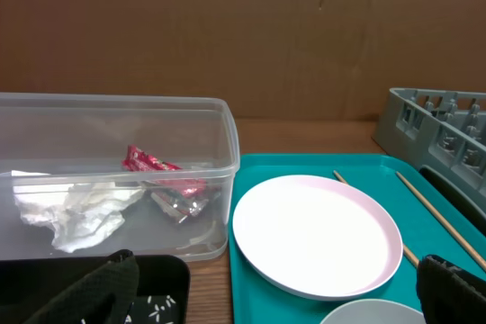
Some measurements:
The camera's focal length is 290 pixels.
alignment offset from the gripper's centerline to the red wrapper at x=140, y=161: Left 17.1 cm; down 8.4 cm
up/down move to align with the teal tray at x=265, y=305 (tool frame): Down 15.4 cm
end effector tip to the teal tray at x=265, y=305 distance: 18.6 cm
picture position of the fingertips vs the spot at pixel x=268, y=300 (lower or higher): Higher
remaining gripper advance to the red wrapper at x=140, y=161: 25.2 cm
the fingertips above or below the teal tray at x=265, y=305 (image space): Above
